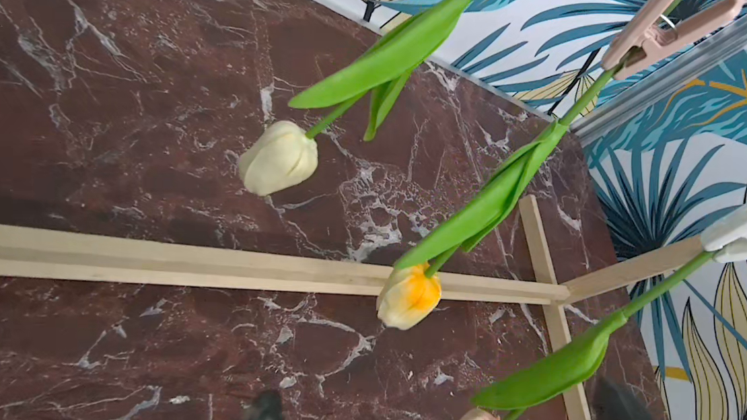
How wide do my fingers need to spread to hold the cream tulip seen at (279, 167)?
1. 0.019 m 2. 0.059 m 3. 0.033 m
3. 0.033 m

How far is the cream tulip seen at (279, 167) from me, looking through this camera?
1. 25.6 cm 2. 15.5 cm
1. 25.6 cm

